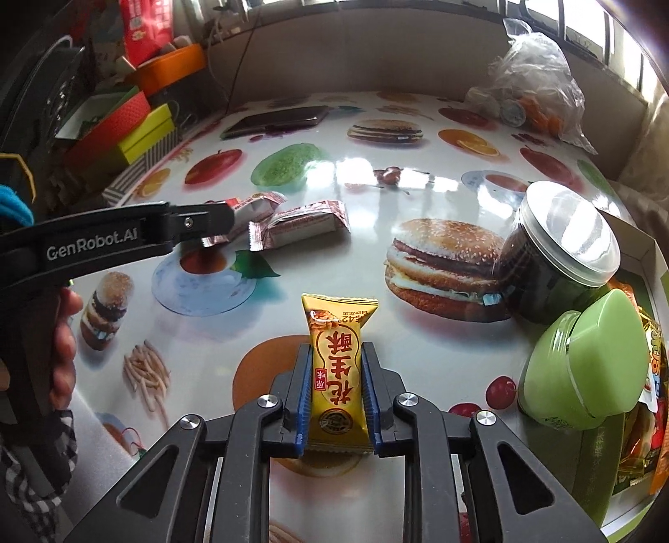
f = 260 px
- the spot at [341, 165] compared to the spot at [335, 244], nearer: The spot at [335, 244].
